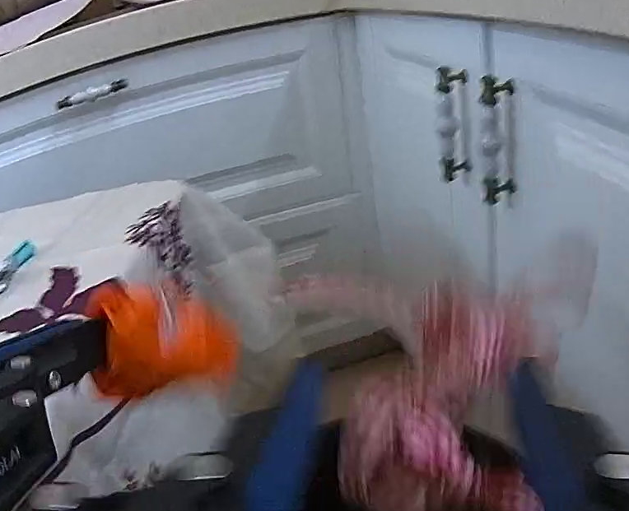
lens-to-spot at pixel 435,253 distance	0.66 m.
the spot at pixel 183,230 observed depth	0.46 m.
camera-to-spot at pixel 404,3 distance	0.50 m.
